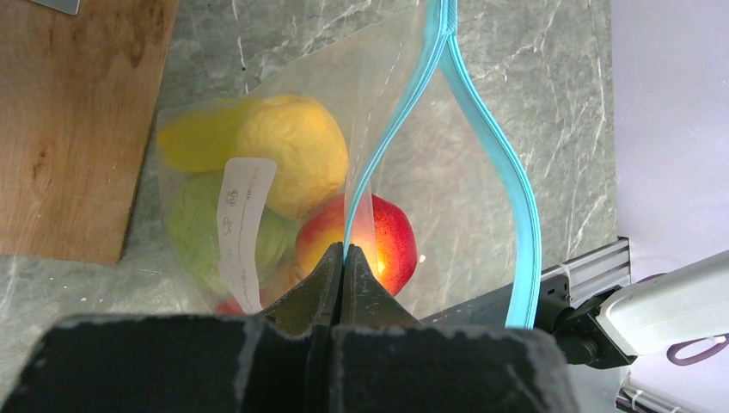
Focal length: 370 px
Of the pair the point at 324,286 and the point at 156,134, the one farther out is the point at 156,134.
Straight-line distance, the point at 324,286 to the point at 156,134: 26.4 cm.
For the point at 370,321 versus the point at 440,243, the deeper object is the point at 440,243.
The distance from the camera to the point at 22,27 is 24.7 cm.
The distance between the lens and the point at 101,269 is 28.6 cm.
